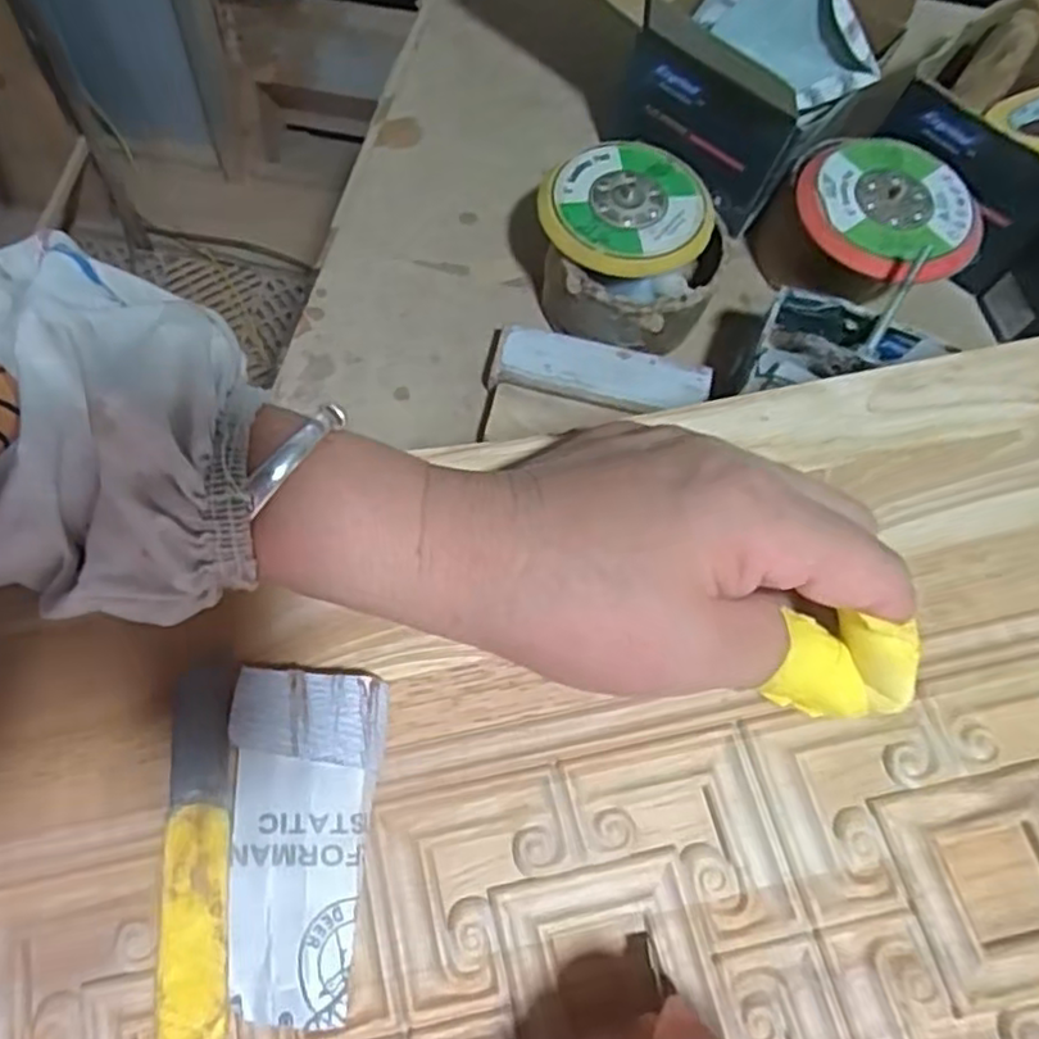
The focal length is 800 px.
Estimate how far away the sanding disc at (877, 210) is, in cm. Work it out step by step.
Endpoints: (795, 208), (980, 208)
True span ≈ 12.2 cm
Span in pixels = 980 - 795 = 185 px
Distance from the camera = focal length × true span / span in pixels = 800 × 12.2 / 185 = 52.8 cm
